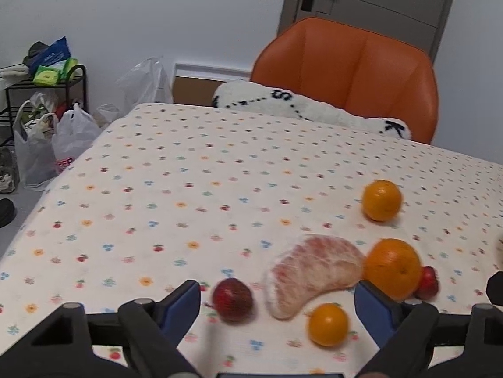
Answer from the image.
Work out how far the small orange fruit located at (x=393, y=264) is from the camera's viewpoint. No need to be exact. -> The distance between the lens and the small orange fruit located at (x=393, y=264) is 21 cm.
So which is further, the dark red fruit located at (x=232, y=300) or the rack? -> Comparing how far the dark red fruit located at (x=232, y=300) and the rack are from the camera, the farther is the rack.
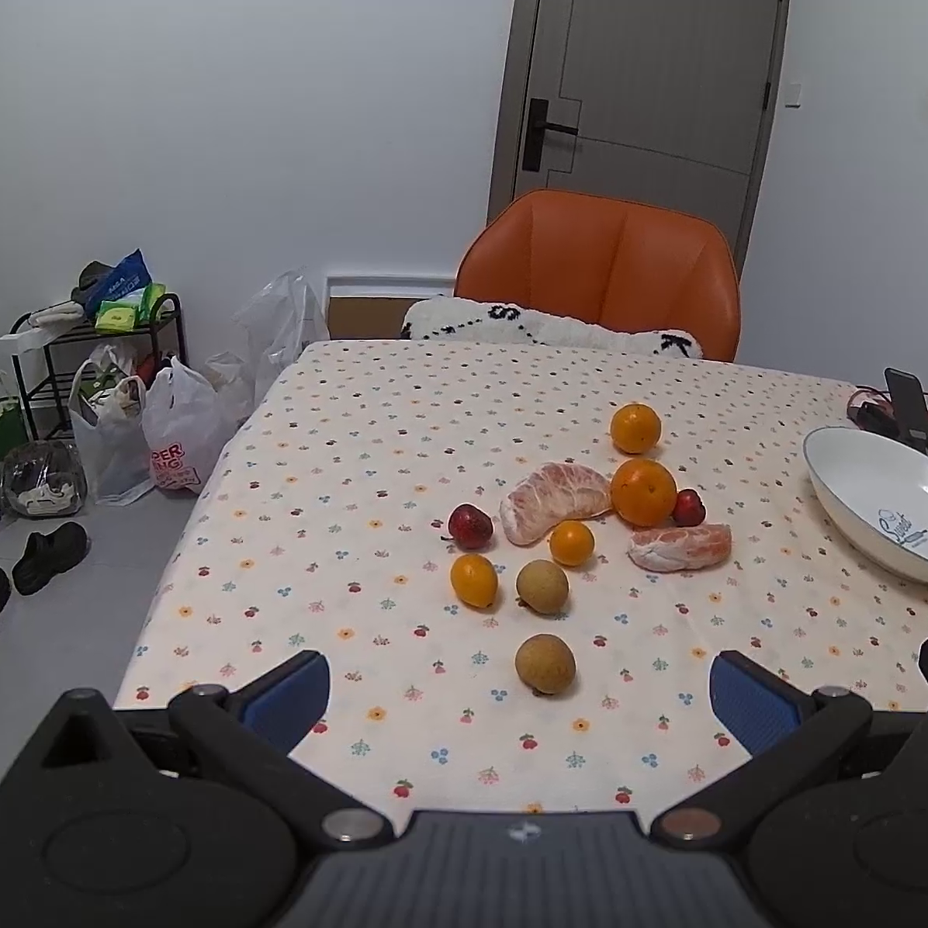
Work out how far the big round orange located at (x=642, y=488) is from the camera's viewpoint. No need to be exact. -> The distance between the lens and the big round orange located at (x=642, y=488) is 35 cm.
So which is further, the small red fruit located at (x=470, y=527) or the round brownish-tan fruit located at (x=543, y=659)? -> Comparing how far the small red fruit located at (x=470, y=527) and the round brownish-tan fruit located at (x=543, y=659) are from the camera, the farther is the small red fruit.
